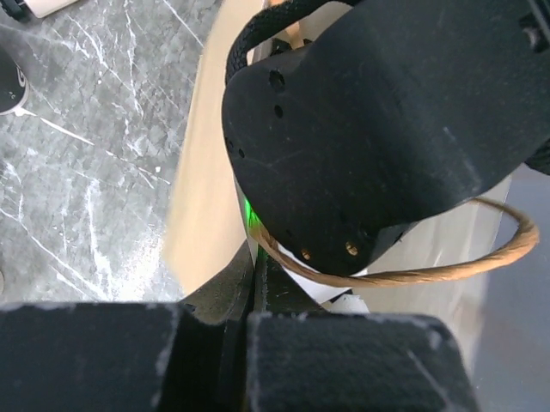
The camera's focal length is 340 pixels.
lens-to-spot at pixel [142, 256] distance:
38.6 cm
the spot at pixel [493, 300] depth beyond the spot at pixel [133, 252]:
8.5 cm
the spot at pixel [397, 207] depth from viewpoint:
6.0 cm
